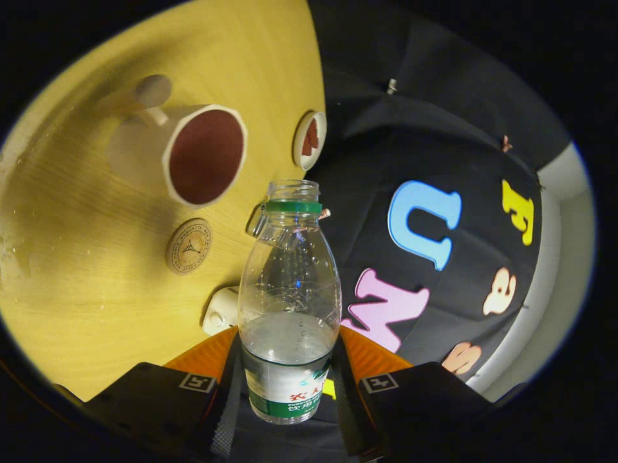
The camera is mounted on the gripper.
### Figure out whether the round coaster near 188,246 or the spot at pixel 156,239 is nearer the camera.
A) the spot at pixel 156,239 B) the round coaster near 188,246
A

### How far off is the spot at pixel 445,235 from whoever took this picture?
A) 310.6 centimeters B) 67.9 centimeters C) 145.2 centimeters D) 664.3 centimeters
B

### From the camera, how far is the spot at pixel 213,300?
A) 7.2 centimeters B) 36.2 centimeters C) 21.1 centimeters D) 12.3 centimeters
B

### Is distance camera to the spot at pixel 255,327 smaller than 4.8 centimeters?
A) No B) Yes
A

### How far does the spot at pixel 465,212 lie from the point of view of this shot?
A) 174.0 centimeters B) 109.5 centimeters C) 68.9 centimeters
C

